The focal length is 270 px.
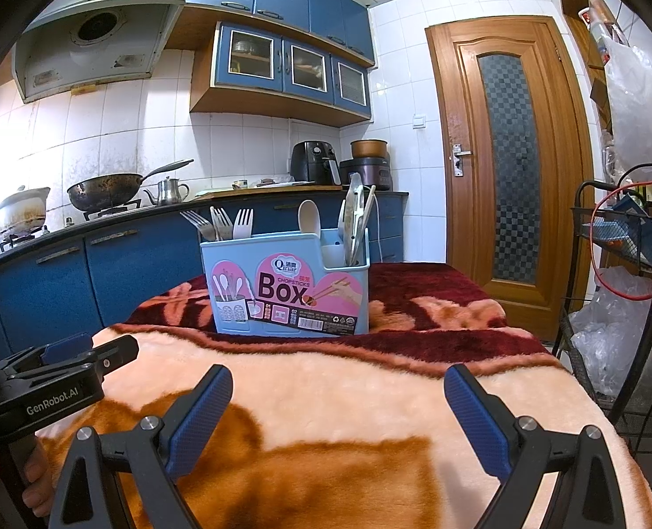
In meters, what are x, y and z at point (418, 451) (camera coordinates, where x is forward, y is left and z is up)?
(0.122, -0.053, -0.106)

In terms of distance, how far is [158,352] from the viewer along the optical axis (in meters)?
0.249

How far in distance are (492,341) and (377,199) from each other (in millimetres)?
1283

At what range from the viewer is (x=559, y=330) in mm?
453

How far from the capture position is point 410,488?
0.097 metres

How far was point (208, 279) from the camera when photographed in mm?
297

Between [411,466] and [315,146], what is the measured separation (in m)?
1.414

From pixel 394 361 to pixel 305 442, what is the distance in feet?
0.363

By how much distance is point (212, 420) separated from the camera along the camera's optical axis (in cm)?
8.1

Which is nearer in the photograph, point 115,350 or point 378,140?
point 115,350

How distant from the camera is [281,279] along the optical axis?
0.901 ft

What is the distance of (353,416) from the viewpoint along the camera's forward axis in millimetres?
159

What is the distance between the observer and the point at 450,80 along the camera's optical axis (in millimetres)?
1124

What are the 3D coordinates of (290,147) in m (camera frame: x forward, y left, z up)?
(1.573, 0.222, 0.735)

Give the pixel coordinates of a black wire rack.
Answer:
(651, 308)

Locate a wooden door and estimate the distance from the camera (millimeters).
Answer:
(508, 161), 1072 millimeters

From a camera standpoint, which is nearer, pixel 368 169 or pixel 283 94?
pixel 283 94

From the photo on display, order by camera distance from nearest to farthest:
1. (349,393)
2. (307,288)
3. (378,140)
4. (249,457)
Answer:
(249,457) < (349,393) < (307,288) < (378,140)

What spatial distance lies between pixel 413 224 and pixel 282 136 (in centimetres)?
97.4
